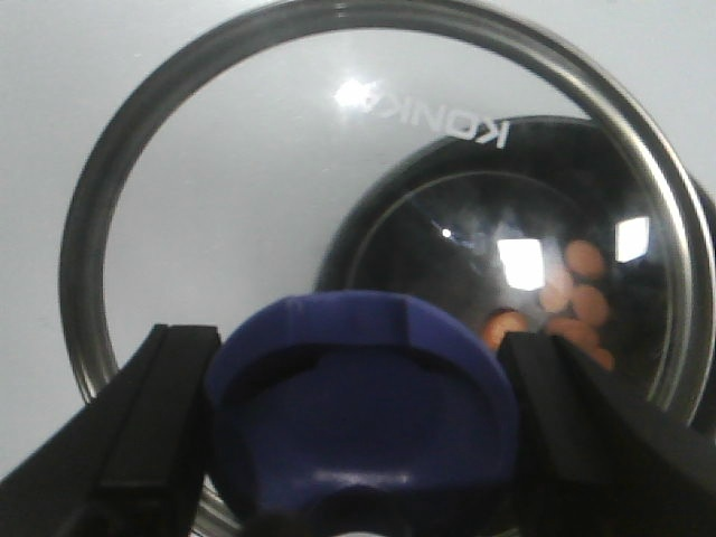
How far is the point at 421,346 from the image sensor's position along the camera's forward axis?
0.088m

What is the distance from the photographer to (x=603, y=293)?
274mm

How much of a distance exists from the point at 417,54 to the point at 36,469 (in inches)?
10.78

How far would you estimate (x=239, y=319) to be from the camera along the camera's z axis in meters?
0.307

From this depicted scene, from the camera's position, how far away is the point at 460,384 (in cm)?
9.2

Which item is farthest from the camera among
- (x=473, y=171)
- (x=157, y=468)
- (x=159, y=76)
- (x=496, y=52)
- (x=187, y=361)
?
(x=473, y=171)

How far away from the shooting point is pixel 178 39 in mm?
303

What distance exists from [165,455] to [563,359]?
69mm

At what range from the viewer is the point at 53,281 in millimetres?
306

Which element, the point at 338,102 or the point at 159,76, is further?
the point at 338,102

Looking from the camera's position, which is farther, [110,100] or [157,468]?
[110,100]

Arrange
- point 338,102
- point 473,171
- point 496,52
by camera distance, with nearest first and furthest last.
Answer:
1. point 496,52
2. point 473,171
3. point 338,102

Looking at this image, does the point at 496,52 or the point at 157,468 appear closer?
the point at 157,468

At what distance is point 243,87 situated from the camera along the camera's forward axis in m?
0.303

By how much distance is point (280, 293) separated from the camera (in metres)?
0.306

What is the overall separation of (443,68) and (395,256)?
106mm

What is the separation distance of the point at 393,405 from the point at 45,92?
298 millimetres

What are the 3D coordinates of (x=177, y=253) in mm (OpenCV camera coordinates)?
(-101, 5, 306)

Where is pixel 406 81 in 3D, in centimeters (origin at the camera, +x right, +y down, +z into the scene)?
(2.6, -8.9, 30.0)

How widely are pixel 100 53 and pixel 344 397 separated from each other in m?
0.285

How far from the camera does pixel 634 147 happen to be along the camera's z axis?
18.8 cm

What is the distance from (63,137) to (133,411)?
10.63 inches

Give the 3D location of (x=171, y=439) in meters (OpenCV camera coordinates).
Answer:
(-0.027, 0.028, 0.079)
